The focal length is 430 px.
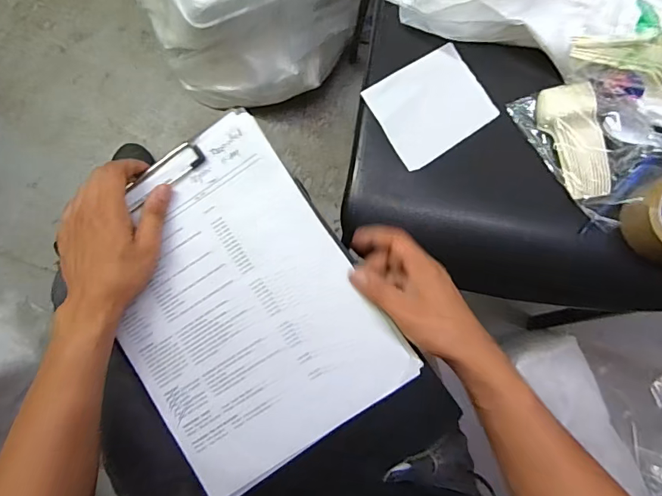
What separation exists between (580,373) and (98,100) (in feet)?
3.851

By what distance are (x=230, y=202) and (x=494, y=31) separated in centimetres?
40.7

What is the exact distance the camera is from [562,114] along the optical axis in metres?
0.546

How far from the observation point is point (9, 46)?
98.6 centimetres

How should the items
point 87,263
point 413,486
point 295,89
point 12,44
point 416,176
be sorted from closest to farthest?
point 87,263
point 413,486
point 416,176
point 295,89
point 12,44

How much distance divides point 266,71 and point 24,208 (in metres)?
0.653

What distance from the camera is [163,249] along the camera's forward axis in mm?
385

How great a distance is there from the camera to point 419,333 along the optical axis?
356 millimetres

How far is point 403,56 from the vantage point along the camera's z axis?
55.0cm

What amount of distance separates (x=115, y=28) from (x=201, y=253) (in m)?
0.893

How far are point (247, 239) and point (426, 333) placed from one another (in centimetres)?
17.6

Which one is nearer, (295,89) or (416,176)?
(416,176)

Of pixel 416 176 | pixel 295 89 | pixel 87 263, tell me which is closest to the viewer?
pixel 87 263

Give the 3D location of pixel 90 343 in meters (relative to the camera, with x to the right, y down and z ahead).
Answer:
(-0.198, 0.078, 0.334)

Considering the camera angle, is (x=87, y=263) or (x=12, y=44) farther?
(x=12, y=44)

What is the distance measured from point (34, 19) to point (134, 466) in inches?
43.33

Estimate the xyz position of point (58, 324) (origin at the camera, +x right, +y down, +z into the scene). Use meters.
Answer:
(-0.229, 0.064, 0.340)

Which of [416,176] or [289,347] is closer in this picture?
[289,347]

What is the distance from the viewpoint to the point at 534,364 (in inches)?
33.88

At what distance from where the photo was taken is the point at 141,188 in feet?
1.279

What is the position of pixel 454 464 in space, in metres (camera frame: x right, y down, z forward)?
(0.122, 0.216, 0.438)

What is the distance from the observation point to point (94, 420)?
0.344 meters

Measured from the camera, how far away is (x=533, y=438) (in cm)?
34.1
